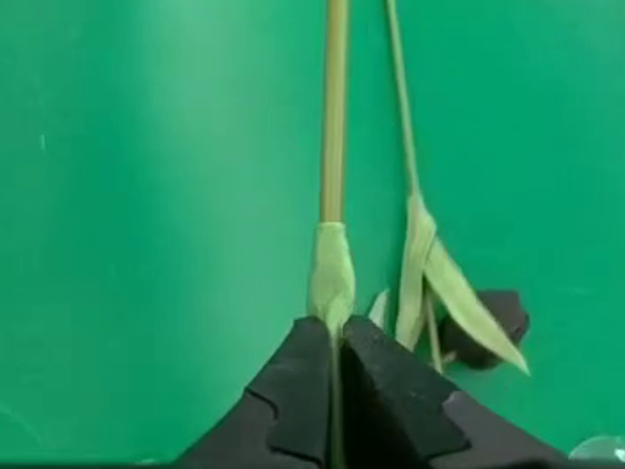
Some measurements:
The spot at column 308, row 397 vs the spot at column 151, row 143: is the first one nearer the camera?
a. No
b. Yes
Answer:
b
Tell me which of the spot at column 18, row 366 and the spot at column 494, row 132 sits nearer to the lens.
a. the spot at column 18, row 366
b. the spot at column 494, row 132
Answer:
a
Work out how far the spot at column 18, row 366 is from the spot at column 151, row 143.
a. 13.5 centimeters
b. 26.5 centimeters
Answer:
a
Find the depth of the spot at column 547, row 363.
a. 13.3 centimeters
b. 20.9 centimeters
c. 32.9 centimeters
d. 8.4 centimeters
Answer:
c
